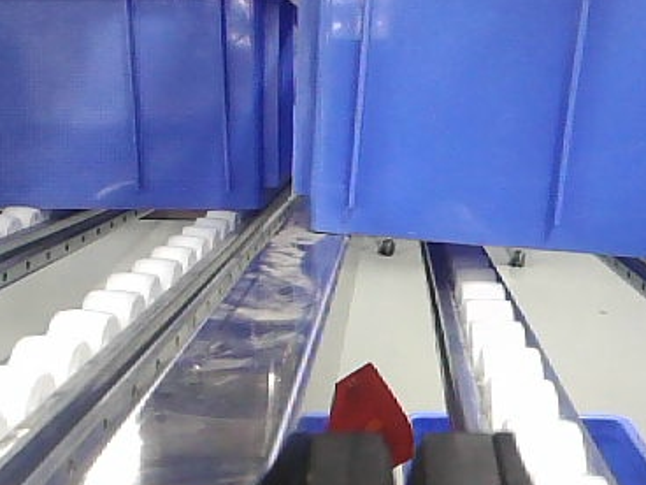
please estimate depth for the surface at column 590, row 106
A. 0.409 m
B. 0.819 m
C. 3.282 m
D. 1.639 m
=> A.
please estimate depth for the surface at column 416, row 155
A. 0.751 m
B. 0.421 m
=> B.
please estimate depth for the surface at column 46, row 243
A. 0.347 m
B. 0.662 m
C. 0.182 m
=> B.
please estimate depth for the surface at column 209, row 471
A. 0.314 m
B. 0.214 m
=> B.
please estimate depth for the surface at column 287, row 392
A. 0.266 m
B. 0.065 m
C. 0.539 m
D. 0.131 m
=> A.
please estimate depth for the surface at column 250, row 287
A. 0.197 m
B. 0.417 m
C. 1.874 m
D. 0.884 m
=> B.
